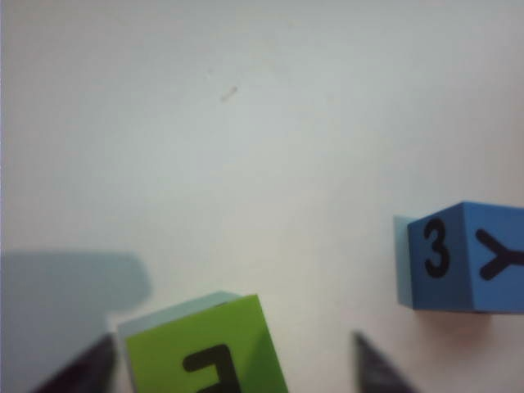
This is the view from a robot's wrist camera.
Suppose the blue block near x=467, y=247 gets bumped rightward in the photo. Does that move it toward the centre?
no
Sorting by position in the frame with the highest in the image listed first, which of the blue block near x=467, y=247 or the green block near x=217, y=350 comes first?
the blue block
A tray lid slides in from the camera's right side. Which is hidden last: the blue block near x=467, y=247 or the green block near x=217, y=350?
the green block
